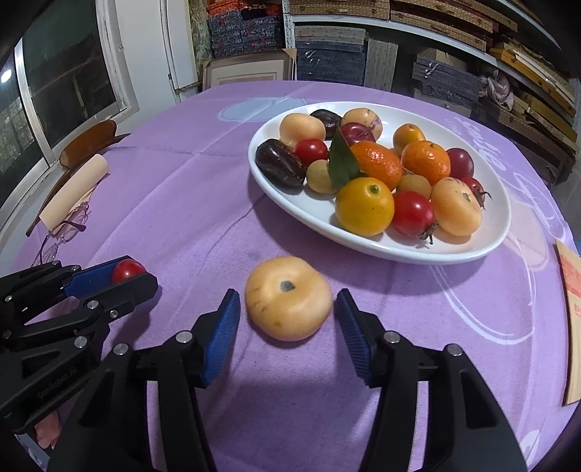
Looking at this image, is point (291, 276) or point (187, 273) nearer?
point (291, 276)

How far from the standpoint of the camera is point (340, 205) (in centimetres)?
13.5

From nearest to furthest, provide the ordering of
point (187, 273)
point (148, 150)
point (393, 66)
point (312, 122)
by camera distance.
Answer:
1. point (187, 273)
2. point (312, 122)
3. point (148, 150)
4. point (393, 66)

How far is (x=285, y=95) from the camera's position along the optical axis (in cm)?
40.9

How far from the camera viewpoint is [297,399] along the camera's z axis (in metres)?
0.093

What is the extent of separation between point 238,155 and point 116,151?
0.319 meters

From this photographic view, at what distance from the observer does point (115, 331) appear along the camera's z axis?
115 millimetres

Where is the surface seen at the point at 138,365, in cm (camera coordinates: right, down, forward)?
(-5.6, 4.7, 6.0)

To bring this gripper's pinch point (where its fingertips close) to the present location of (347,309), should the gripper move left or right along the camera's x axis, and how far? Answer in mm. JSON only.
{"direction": "right", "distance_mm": 28}

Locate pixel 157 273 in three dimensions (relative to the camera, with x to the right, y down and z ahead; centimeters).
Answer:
(-9.6, 2.6, 14.6)

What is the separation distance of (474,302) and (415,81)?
4.166 ft

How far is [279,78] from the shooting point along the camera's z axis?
1020mm

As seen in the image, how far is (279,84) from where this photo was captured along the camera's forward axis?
0.501m

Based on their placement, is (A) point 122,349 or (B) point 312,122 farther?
(B) point 312,122

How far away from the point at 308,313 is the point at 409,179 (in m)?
0.126

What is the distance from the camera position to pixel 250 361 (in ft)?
0.352

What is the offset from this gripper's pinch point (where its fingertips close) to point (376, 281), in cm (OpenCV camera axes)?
(5.6, -0.9, 0.4)

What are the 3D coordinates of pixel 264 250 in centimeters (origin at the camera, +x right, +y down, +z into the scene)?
(-1.5, 0.8, 15.4)

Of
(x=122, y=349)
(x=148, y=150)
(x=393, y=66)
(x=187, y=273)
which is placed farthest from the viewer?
(x=393, y=66)

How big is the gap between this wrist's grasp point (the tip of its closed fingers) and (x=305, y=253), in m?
0.036

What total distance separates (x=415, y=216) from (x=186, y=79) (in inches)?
63.85

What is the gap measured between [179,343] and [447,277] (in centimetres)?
16.7

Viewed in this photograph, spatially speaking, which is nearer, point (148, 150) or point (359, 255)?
point (359, 255)

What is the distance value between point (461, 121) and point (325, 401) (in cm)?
60.4

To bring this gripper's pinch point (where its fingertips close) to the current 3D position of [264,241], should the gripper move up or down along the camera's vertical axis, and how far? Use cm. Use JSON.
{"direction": "up", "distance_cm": 3.4}

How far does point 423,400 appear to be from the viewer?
0.268ft

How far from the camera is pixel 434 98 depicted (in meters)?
0.807
